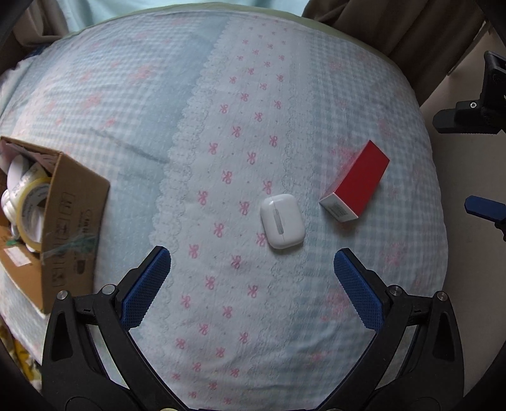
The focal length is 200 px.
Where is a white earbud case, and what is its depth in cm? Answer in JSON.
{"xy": [282, 221], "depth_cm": 20.7}
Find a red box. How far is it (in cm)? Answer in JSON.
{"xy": [355, 185], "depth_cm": 20.4}
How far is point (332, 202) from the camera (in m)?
0.211
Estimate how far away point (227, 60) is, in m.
0.278
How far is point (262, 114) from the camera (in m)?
0.255
